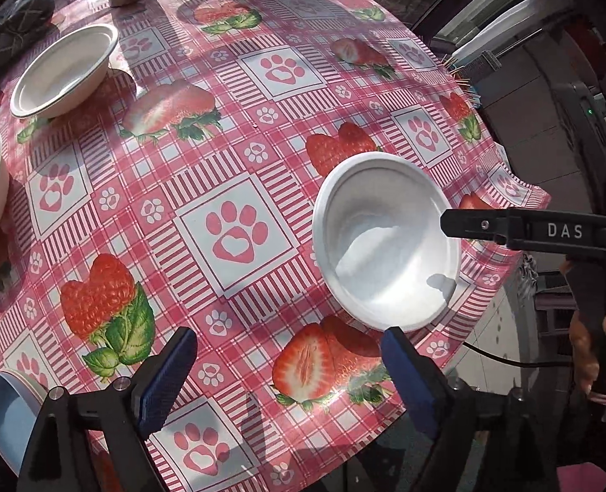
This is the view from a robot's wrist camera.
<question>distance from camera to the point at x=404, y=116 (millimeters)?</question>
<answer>311 millimeters</answer>
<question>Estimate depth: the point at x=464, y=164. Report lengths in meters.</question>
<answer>0.344 meters</answer>
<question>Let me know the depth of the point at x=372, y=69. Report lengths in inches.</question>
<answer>12.1 inches</answer>
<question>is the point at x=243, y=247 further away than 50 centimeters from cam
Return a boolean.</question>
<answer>false</answer>
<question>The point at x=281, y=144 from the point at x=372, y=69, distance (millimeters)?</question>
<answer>214 millimeters</answer>
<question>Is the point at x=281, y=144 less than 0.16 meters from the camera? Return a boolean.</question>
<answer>false</answer>
